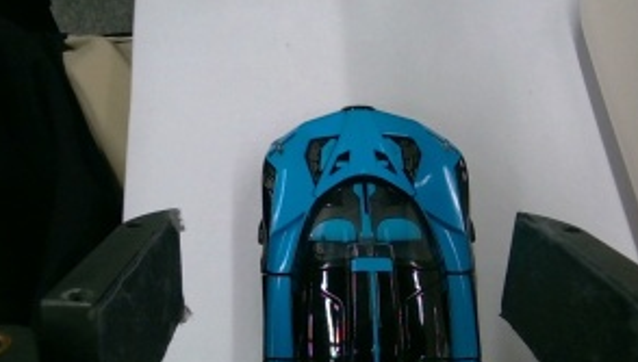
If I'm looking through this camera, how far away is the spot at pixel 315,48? About 20.1 centimetres
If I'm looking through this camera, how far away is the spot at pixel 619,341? About 7.1 centimetres
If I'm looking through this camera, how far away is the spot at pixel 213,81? About 19.6 centimetres
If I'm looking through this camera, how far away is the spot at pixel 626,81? About 19.3 centimetres
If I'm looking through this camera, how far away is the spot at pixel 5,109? About 25.5 centimetres
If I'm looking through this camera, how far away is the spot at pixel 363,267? About 13.3 centimetres
